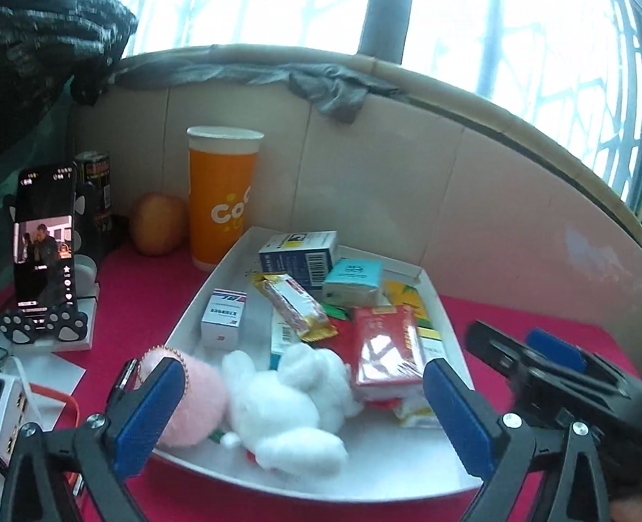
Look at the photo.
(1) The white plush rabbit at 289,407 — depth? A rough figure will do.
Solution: 15 centimetres
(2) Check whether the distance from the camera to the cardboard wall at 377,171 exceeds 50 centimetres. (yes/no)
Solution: no
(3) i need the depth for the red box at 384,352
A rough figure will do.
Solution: 20 centimetres
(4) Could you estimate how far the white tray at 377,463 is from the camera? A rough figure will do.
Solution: 17 centimetres
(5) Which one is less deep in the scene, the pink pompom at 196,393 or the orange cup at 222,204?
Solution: the pink pompom
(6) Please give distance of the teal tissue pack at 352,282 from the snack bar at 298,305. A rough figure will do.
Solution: 5 centimetres
